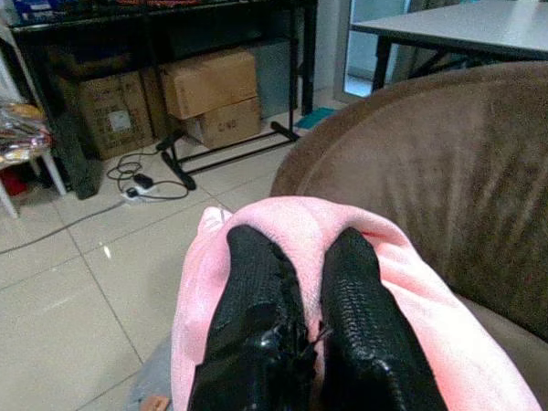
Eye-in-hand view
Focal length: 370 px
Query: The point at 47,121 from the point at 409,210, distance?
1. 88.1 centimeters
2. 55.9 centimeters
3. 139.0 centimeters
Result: 3
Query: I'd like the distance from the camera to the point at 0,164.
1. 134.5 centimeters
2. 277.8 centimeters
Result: 1
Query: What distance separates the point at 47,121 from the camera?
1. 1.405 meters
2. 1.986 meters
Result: 1
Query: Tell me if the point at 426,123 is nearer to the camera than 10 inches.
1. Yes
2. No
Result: 2
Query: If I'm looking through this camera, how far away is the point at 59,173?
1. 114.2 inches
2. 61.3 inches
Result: 2
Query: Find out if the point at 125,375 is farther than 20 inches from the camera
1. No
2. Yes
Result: 2
